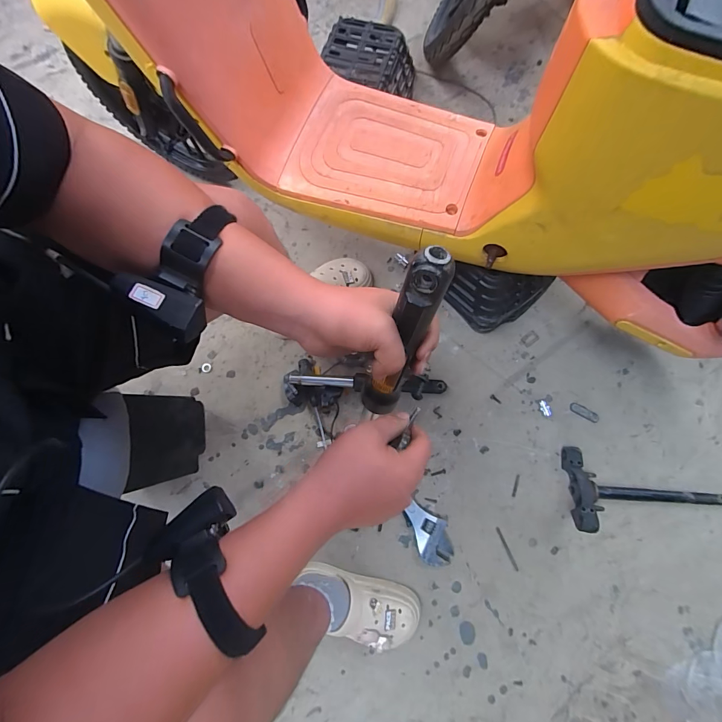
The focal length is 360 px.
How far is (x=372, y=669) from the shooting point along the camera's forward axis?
727mm

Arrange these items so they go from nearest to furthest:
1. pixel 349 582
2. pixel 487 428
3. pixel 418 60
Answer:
pixel 349 582, pixel 487 428, pixel 418 60

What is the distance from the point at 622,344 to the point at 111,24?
44.03 inches

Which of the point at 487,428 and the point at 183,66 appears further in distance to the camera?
the point at 487,428

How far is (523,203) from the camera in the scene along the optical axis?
0.52 meters

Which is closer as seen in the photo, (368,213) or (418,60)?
(368,213)

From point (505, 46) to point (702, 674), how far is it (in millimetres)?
1623

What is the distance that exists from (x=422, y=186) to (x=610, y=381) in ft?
2.15

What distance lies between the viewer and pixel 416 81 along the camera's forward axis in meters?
1.04

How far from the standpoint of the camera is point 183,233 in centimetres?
28.3

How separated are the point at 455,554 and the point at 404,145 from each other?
829mm

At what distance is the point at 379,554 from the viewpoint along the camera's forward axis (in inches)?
30.31

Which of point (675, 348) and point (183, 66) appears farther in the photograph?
point (675, 348)

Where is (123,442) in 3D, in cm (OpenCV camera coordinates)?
(-32.6, 11.2, 49.3)

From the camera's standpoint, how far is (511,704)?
71.9cm

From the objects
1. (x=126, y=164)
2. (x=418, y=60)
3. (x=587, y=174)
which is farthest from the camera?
(x=418, y=60)

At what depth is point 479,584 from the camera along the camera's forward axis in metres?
0.77

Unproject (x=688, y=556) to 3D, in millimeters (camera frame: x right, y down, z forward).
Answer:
(720, 430, 788)

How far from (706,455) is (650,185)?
0.78 m

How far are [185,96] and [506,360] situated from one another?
0.80 meters

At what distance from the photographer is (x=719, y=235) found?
0.41 metres

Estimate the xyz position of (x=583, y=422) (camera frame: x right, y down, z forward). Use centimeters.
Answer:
(52.5, 14.6, 84.6)

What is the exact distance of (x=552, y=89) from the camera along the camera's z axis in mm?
451
